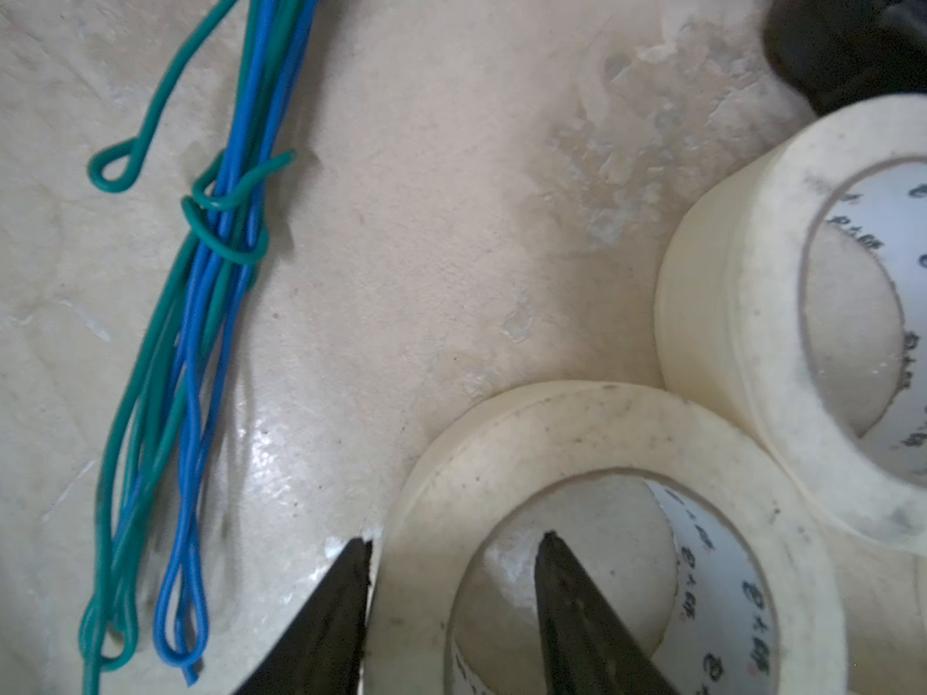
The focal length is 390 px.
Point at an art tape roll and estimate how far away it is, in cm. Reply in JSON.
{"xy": [902, 169], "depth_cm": 10.7}
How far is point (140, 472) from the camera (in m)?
0.10
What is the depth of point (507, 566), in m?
0.12
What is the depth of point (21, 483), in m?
0.11
